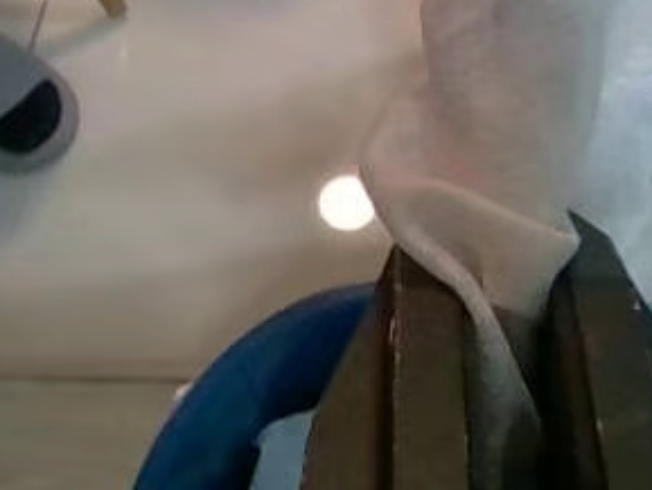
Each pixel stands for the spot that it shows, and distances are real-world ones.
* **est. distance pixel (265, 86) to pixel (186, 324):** 25.8 centimeters
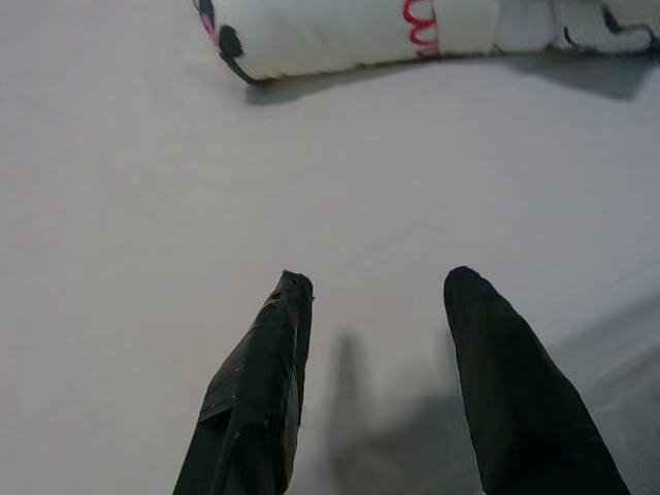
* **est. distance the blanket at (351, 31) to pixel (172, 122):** 15.1 centimeters
